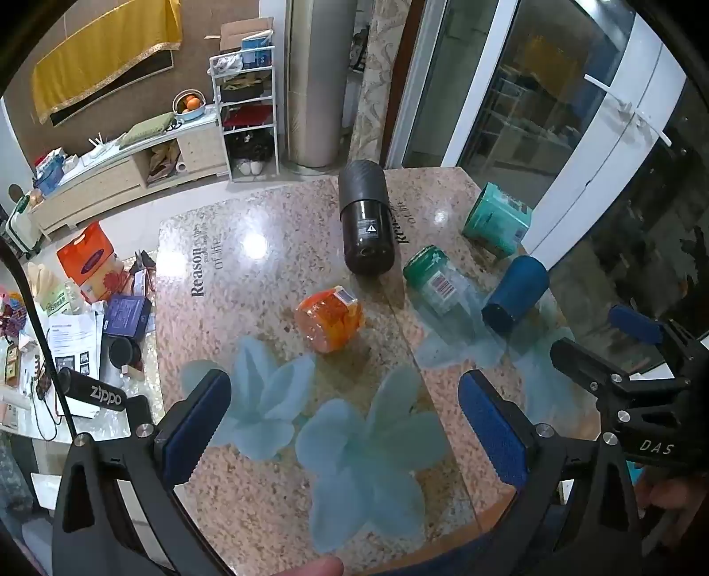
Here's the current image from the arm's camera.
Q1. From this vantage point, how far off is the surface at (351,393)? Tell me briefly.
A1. Around 305 millimeters.

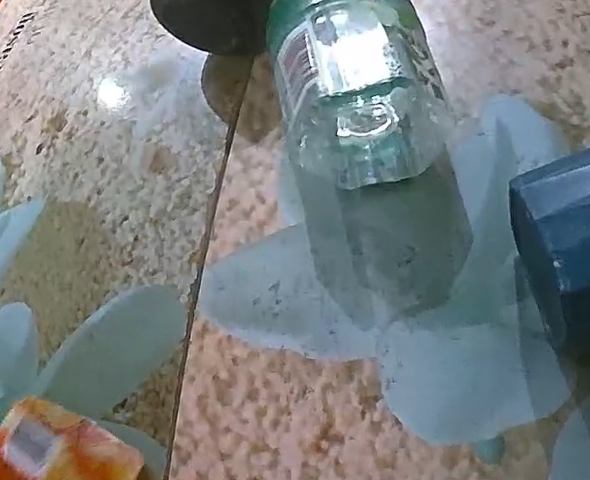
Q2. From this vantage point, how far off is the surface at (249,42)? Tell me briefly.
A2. Around 252 millimeters.

